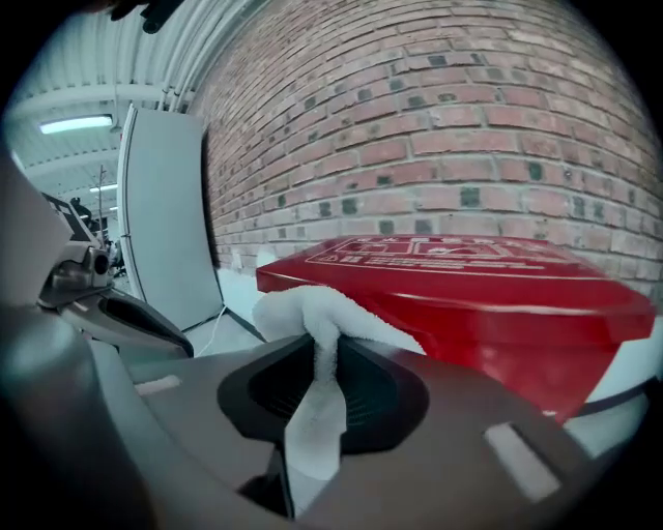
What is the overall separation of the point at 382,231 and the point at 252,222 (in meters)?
0.568

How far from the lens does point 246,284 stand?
81.1 centimetres

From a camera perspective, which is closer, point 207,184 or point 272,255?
point 272,255

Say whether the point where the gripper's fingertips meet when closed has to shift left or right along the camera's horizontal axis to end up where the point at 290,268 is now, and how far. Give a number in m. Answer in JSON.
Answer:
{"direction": "left", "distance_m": 0.030}

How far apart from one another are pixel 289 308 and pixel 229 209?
898 millimetres

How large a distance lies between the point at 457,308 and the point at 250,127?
891mm

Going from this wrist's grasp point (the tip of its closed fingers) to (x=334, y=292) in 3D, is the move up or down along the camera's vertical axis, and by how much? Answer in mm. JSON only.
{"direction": "up", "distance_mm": 30}

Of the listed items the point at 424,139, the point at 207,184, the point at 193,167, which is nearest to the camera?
the point at 424,139

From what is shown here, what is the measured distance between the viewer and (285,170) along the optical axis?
0.479 m

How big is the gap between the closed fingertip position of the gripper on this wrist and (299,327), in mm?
15

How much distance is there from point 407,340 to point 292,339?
0.249 ft

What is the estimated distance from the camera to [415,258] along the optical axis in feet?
0.450

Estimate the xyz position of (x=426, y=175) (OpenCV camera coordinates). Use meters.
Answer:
(0.206, -0.178, 0.276)

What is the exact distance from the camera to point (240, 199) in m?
0.677

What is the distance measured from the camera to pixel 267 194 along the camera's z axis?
0.557 meters

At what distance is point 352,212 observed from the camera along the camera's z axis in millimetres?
390

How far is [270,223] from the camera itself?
582 millimetres

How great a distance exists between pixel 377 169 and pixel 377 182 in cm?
3.2

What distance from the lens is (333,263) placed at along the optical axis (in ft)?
0.485

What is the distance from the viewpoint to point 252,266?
0.744 meters

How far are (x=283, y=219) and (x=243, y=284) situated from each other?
0.515m

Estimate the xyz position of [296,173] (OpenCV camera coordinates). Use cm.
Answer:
(-10.1, -27.5, 45.8)

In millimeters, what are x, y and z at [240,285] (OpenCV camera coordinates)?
(-517, 151, 850)

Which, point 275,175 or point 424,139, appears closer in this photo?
point 424,139

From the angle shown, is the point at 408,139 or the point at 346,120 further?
the point at 346,120

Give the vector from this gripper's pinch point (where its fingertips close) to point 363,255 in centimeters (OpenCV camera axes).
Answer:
(4.2, -5.8, 5.0)

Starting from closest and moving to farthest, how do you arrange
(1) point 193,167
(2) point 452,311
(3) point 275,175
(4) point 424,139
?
1. (2) point 452,311
2. (4) point 424,139
3. (3) point 275,175
4. (1) point 193,167
